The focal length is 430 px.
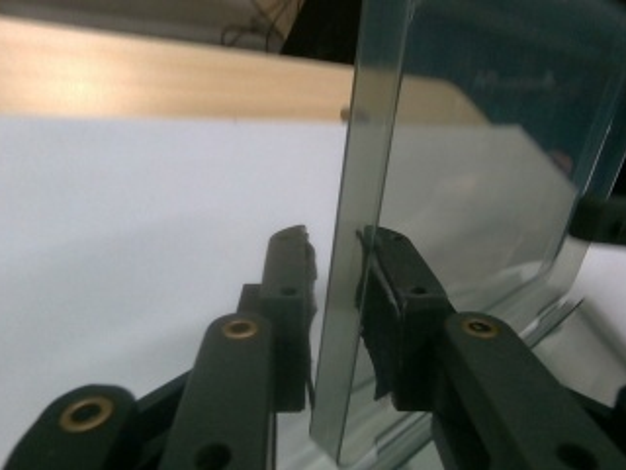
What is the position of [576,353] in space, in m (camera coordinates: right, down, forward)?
(0.150, 0.068, 0.247)

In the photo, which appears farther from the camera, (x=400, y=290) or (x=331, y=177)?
(x=331, y=177)

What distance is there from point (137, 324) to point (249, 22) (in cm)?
198.4

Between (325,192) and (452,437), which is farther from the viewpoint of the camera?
(325,192)

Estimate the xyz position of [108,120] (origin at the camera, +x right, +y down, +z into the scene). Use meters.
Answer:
(-0.095, -0.053, 0.193)

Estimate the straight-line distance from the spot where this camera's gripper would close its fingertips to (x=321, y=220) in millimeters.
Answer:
118

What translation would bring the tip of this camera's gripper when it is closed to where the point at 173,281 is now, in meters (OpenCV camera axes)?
(-0.060, 0.011, 0.050)

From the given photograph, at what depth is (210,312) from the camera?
0.165 m

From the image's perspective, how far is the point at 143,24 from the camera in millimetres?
1482

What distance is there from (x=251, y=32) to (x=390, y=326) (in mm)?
1971

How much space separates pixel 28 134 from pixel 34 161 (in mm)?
15

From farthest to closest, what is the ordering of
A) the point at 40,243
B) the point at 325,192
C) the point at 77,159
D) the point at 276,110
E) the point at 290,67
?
the point at 290,67 → the point at 276,110 → the point at 325,192 → the point at 77,159 → the point at 40,243

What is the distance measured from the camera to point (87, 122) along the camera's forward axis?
0.611 feet

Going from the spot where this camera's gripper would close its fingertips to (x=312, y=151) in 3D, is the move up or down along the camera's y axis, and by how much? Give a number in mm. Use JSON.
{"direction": "up", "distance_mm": 59}

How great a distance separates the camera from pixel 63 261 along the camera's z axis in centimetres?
14.6

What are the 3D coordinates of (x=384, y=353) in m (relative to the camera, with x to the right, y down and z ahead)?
(0.013, 0.022, 0.081)

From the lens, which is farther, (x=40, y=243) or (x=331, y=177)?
(x=331, y=177)

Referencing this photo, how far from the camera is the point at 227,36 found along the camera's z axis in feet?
5.632

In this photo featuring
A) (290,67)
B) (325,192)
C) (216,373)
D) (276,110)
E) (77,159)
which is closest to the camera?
(216,373)

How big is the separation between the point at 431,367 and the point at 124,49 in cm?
27.5

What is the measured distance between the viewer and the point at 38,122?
0.173 m

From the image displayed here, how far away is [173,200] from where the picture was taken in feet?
0.612

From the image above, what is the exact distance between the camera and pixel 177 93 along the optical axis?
0.267 metres

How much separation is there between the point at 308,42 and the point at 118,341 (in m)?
1.309

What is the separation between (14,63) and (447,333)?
251 millimetres

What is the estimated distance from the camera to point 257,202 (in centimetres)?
21.3

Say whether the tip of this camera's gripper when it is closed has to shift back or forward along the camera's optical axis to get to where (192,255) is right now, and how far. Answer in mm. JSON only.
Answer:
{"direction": "forward", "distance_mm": 62}
